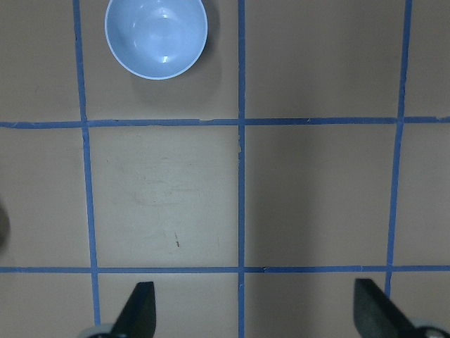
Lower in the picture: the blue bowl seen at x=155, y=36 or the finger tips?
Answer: The finger tips
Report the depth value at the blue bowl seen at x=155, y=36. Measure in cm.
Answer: 47.4 cm
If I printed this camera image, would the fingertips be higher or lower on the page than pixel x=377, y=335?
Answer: Higher
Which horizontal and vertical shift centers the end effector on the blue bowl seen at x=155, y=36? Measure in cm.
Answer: Left 11.9 cm, up 21.4 cm
